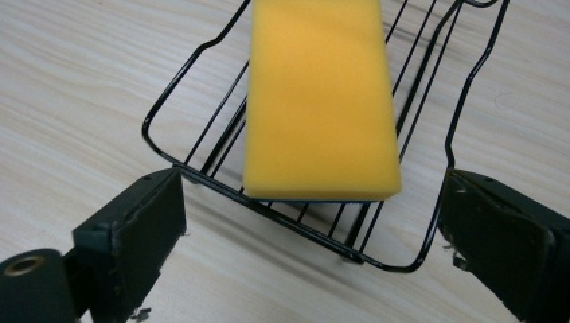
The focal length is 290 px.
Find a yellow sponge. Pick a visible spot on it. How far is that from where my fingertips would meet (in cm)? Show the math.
Where the fingertips would meet: pixel (307, 178), depth ≈ 11.2 cm
Yellow sponge: pixel (321, 150), depth ≈ 13.1 cm
Ahead = object depth - fingertip depth = 13.1 - 11.2 = 1.9 cm
Right of the fingertips ≈ 0.8 cm
Down from the fingertips ≈ -1.2 cm
Straight-line distance = √(ahead² + right² + down²) = √(1.9² + 0.8² + (-1.2)²) = 2.4 cm
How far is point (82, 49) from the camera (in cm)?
22.9
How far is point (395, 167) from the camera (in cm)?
12.8
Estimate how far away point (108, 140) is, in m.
0.20
